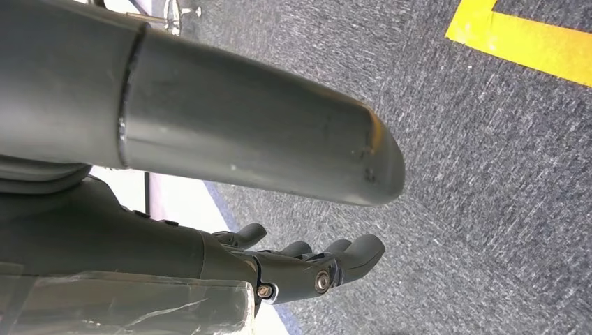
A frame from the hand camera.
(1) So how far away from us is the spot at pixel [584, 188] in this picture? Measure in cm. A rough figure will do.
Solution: ~45 centimeters
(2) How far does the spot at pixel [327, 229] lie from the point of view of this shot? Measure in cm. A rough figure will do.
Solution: ~96 centimeters
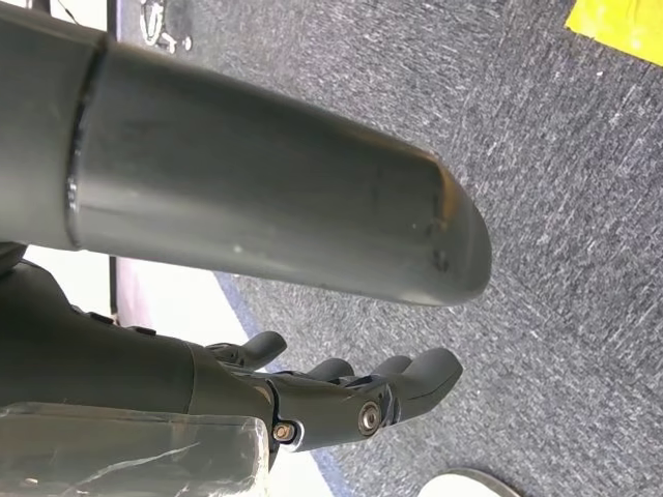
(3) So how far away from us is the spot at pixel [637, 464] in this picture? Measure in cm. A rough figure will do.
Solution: ~58 centimeters
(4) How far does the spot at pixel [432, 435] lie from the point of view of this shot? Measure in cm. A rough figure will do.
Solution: ~88 centimeters
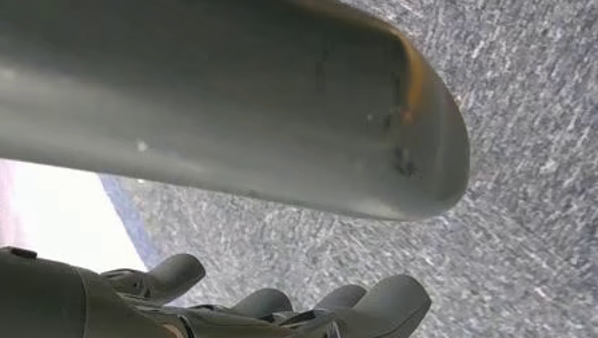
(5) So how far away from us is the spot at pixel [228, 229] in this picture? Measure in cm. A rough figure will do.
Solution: ~119 centimeters
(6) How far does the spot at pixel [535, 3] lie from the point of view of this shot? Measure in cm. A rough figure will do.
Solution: ~62 centimeters
